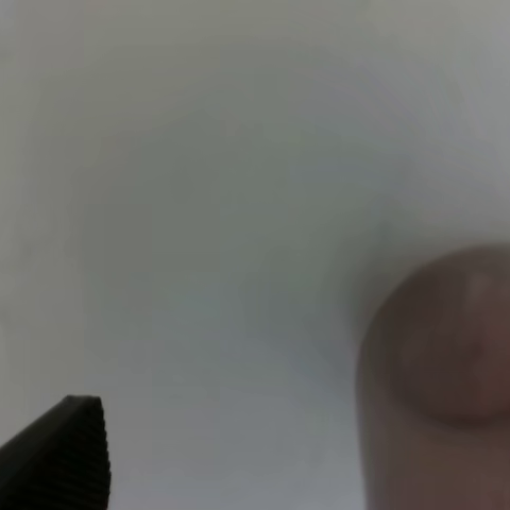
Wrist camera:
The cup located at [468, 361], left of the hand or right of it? right
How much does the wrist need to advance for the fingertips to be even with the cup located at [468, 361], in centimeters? 4.0 cm
